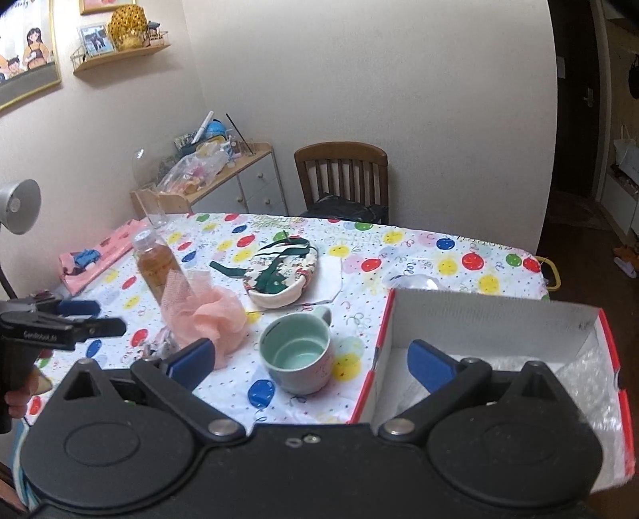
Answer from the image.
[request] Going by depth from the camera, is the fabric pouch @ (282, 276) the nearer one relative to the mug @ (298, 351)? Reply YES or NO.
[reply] NO
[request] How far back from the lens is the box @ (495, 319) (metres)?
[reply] Around 0.294 m.
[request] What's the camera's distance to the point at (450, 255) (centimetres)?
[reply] The camera is 51.2 cm from the point at (450, 255).
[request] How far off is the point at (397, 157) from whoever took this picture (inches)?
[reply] About 45.0 in from the camera.
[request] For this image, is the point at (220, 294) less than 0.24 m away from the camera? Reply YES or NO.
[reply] NO
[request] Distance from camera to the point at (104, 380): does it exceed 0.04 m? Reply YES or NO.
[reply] YES
